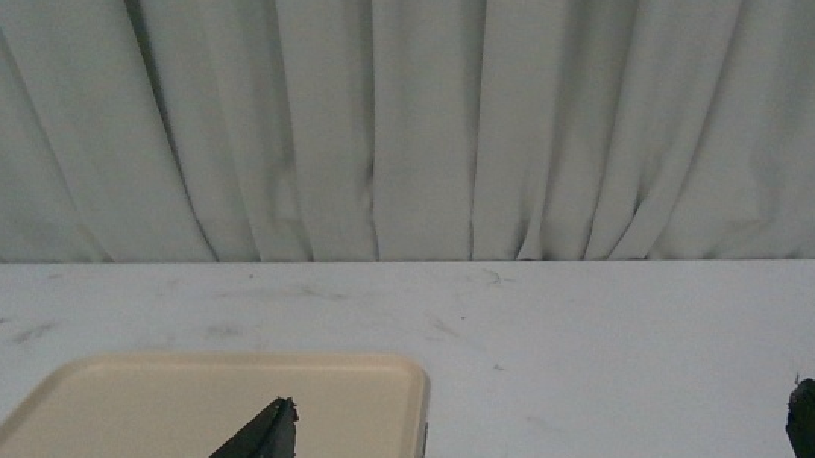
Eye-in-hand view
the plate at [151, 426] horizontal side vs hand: left
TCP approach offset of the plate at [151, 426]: 10in
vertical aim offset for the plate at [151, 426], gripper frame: 10in down
